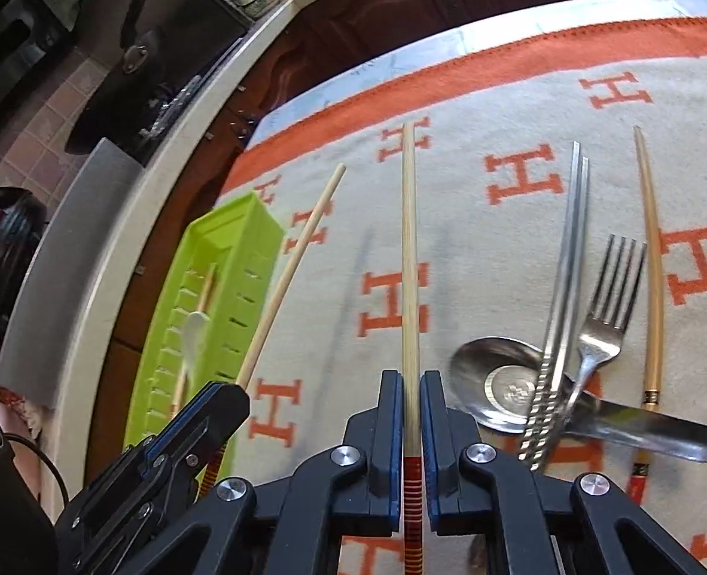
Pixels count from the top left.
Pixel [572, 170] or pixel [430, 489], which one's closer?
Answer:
Pixel [430, 489]
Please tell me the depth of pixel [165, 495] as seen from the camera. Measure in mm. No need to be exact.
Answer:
99 mm
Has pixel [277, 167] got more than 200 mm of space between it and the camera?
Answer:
Yes
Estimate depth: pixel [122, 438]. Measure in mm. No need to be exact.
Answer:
352 mm
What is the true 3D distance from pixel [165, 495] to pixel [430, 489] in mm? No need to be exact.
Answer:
91 mm
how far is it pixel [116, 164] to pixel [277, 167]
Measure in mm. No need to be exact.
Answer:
259 mm
